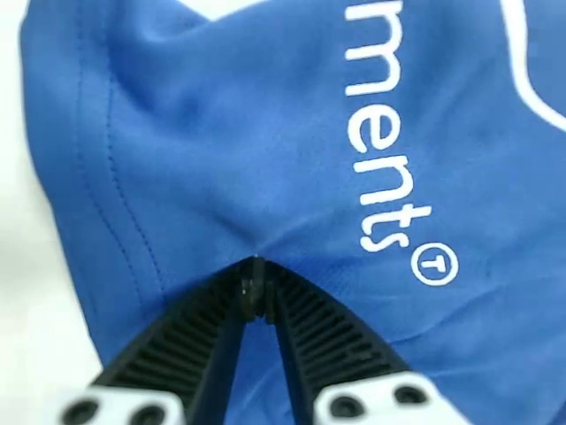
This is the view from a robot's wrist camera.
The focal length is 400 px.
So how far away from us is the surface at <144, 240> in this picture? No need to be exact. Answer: 119 mm
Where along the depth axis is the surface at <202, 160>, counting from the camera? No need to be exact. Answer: 113 mm
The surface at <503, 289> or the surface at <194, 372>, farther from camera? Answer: the surface at <503, 289>
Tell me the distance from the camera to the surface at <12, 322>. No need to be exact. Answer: 128 mm
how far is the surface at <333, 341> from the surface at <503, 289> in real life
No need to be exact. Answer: 85 mm
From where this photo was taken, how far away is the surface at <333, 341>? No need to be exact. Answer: 90 mm
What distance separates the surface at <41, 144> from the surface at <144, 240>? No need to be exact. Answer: 37 mm
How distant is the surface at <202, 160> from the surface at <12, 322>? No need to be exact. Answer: 81 mm
